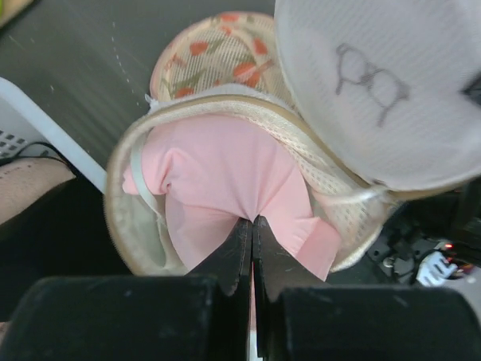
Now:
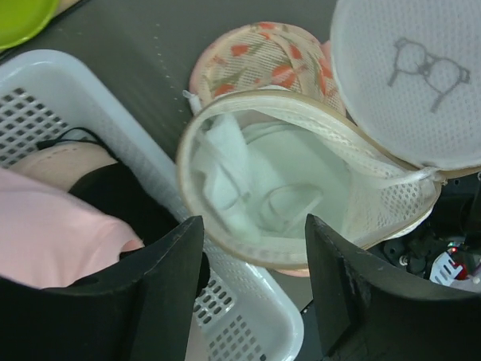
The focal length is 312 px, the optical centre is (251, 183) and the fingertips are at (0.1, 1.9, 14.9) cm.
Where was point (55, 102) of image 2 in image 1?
[4, 123]
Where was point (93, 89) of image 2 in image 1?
[29, 112]
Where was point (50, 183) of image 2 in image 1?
out of view
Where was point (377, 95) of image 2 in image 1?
[326, 103]
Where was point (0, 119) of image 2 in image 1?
out of view
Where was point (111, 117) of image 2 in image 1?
[49, 139]
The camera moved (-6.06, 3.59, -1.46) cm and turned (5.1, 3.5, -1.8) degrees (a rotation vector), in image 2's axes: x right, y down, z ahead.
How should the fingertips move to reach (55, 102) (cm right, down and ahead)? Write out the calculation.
Same point in image 1: (4, 123)
Lens distortion: small
With the camera's turn undone = (4, 123) rotated by (-5.1, -3.5, 1.8) degrees = (-23, 141)
Shift in x = -23 - 55 = -78 px
Pixels from centre = -23 - 251 = -274 px
Depth = (focal length · move right - pixels from centre · move ahead) / shift = (312 · (-6.06) - (-274) · (-1.46)) / (-78) = (-1890.72 - 400.04) / (-78) = -2290.76 / (-78) = 29.4 cm
Right of the camera ≈ -18.7 cm
Down from the camera ≈ -7.8 cm
From the fingertips = (right, down, depth) - fingertips = (-18.7, -7.8, 29.4) - (0.1, 1.9, 14.9) = (-18.8, -9.7, 14.5) cm
Between the fingers? no
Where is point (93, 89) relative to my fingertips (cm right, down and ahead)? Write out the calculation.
Same point in image 1: (29, 112)
Lens distortion: small
With the camera's turn undone = (29, 112) rotated by (-5.1, -3.5, 1.8) degrees = (5, 131)
Shift in x = 5 - 93 = -88 px
Pixels from centre = 5 - 251 = -246 px
Depth = (focal length · move right - pixels from centre · move ahead) / shift = (312 · (-6.06) - (-246) · (-1.46)) / (-88) = (-1890.72 - 359.16) / (-88) = -2249.88 / (-88) = 25.6 cm
Right of the camera ≈ -13.1 cm
Down from the camera ≈ -7.8 cm
From the fingertips = (right, down, depth) - fingertips = (-13.1, -7.8, 25.6) - (0.1, 1.9, 14.9) = (-13.2, -9.7, 10.7) cm
Between the fingers? no
